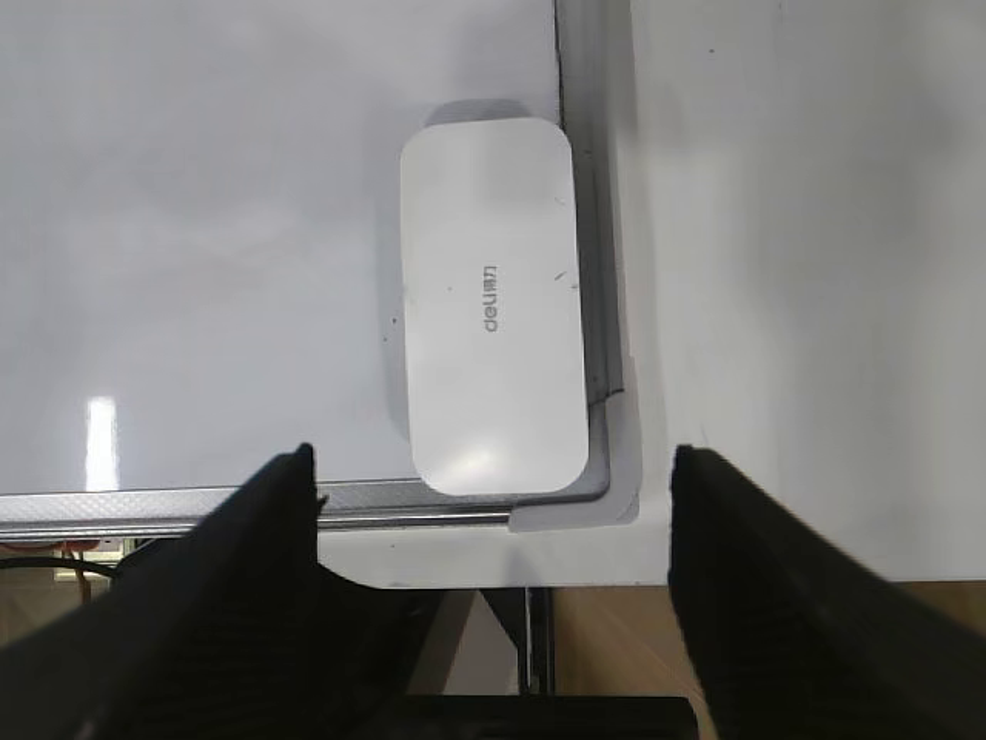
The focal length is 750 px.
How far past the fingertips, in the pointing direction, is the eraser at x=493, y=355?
139 mm in the pointing direction.
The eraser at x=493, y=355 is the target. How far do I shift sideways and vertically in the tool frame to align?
Move 4 mm to the right and 40 mm down.
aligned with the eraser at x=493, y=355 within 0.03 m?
no
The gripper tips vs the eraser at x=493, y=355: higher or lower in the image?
In the image, the gripper tips appear lower than the eraser at x=493, y=355.
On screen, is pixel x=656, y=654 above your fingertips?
No.
